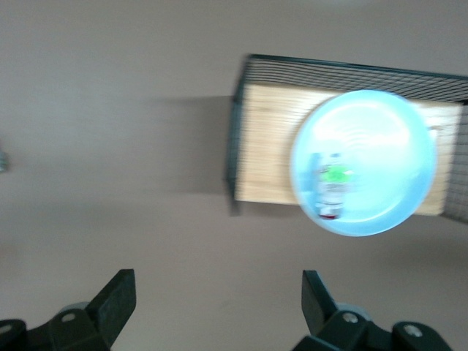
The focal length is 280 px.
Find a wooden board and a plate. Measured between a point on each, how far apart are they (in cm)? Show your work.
Wooden board: at (275, 112), depth ≈ 35.9 cm
Plate: at (363, 170), depth ≈ 37.4 cm
Difference across the image ≈ 13.9 cm
Depth difference = 37.4 - 35.9 = 1.5 cm
Straight-line distance = sqrt(difference across the image^2 + depth difference^2) = sqrt(13.9^2 + 1.5^2) = 14.0 cm
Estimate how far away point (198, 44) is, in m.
0.488
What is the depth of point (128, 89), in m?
0.494
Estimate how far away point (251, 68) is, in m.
0.297
